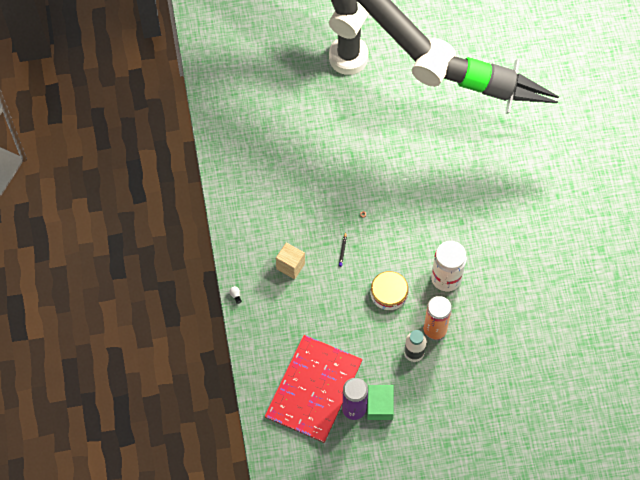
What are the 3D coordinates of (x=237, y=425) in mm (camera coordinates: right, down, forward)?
(-231, 521, 4200)

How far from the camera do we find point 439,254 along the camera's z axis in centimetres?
329.1

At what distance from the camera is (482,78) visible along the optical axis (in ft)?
10.771

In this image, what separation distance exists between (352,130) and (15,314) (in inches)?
51.91

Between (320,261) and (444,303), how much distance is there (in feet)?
1.115

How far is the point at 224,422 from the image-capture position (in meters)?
4.204

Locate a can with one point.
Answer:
(354, 398)

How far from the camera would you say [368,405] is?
10.648 ft

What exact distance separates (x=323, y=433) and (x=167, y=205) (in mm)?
1424

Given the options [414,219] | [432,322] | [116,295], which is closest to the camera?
[432,322]

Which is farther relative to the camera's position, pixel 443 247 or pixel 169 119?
pixel 169 119

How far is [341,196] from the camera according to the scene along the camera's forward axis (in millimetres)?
3500

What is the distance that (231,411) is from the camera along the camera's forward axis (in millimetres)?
4217

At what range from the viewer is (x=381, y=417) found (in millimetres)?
3255

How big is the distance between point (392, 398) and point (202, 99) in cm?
88.8

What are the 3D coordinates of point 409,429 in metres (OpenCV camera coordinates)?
(0.195, 0.413, 3.263)

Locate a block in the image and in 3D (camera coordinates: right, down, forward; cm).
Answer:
(380, 402), at (13.1, 35.3, 324.8)

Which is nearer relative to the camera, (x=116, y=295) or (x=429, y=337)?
(x=429, y=337)

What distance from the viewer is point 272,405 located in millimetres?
3274
